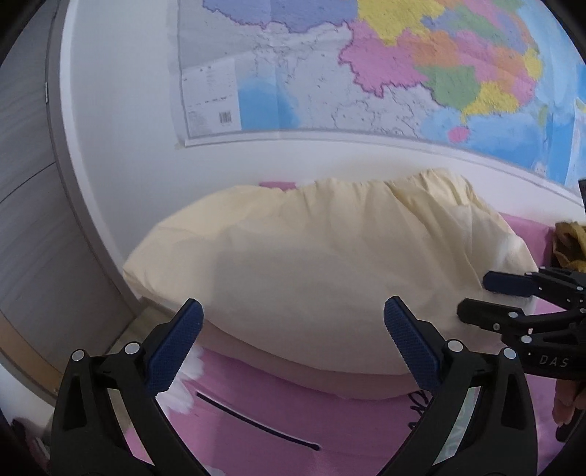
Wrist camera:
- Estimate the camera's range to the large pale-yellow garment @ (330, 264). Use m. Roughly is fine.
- 0.17 m
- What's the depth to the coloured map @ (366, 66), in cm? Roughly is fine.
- 24 cm
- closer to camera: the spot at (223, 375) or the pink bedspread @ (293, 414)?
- the pink bedspread @ (293, 414)
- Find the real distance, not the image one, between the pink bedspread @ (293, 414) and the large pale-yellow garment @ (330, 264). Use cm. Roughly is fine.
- 13 cm
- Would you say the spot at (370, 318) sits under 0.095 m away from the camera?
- no
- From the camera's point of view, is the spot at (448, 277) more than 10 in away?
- no
